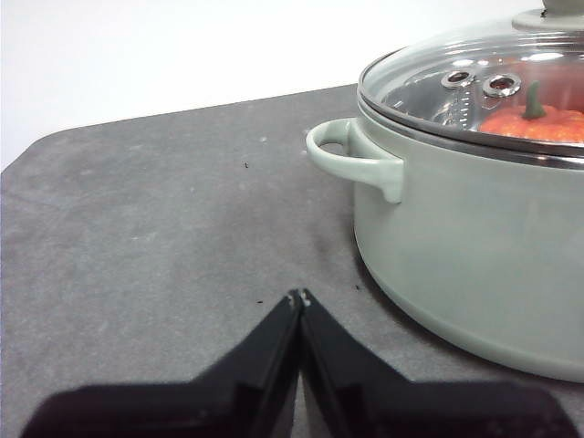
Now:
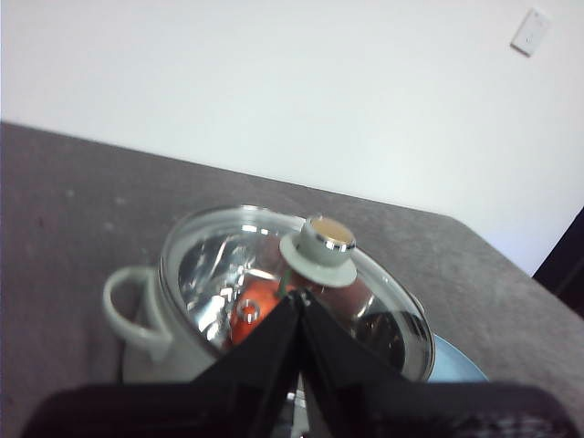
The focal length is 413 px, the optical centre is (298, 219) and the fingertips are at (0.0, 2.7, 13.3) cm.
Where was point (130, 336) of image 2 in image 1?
[351, 170]
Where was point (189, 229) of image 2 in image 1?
[380, 77]
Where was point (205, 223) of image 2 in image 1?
[396, 65]
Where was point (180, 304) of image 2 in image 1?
[396, 115]
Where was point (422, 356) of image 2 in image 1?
out of view
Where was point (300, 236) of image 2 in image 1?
[544, 4]
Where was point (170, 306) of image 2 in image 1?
[387, 125]
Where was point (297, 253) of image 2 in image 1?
[547, 17]
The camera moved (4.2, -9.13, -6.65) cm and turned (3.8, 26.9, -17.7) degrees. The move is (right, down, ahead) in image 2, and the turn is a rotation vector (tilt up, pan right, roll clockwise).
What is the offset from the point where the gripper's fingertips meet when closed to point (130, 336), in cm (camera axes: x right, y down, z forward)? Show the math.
Match in image 1: (351, 170)
Lens distortion: small
With the camera's turn undone = (351, 170) rotated by (-3.8, -26.9, 17.7) degrees = (164, 184)
Disparity in y = 184 − 336 = -152 px
Pixels from centre = 184 − 219 = -35 px
Depth = (focal length × move down − pixels from centre × move ahead) / disparity = (413 × (-9.13) − (-35) × (-6.65)) / (-152) = (-3770.69 − 232.75) / (-152) = -4003.44 / (-152) = 26.3 cm
Right of the camera = (x − centre x) × depth / focal length = (130 − 298) × 26.3 / 413 = -10.7 cm
Down from the camera = (y − centre y) × depth / focal length = (336 − 219) × 26.3 / 413 = 7.5 cm
From the fingertips = (right, down, depth) − fingertips = (-10.7, 7.5, 26.3) − (0.0, 2.7, 13.3) = (-10.7, 4.8, 13.0) cm
If I closed now, would that point be between the fingertips? no
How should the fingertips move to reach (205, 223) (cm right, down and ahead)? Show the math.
Match in image 1: (396, 65)
Lens distortion: small
With the camera's turn undone = (396, 65) rotated by (-3.8, -26.9, 17.7) degrees = (238, 104)
Disparity in y = 104 − 223 = -119 px
Pixels from centre = 104 − 219 = -115 px
Depth = (focal length × move down − pixels from centre × move ahead) / disparity = (413 × (-9.13) − (-115) × (-6.65)) / (-119) = (-3770.69 − 764.75) / (-119) = -4535.44 / (-119) = 38.1 cm
Right of the camera = (x − centre x) × depth / focal length = (205 − 298) × 38.1 / 413 = -8.6 cm
Down from the camera = (y − centre y) × depth / focal length = (223 − 219) × 38.1 / 413 = 0.4 cm
From the fingertips = (right, down, depth) − fingertips = (-8.6, 0.4, 38.1) − (0.0, 2.7, 13.3) = (-8.6, -2.3, 24.8) cm
If I closed now, would that point be between the fingertips? no
